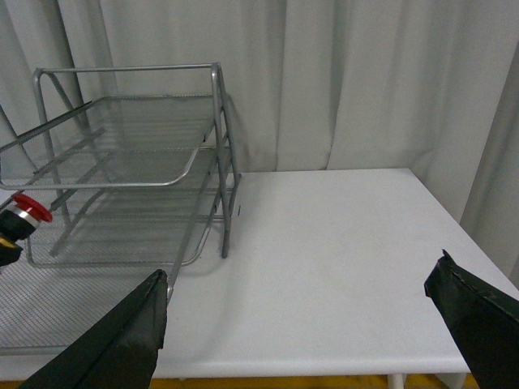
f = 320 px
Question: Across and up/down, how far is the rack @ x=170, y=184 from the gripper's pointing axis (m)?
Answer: 0.113m to the left, then 0.106m down

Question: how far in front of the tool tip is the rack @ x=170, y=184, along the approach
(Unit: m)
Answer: around 0.260m

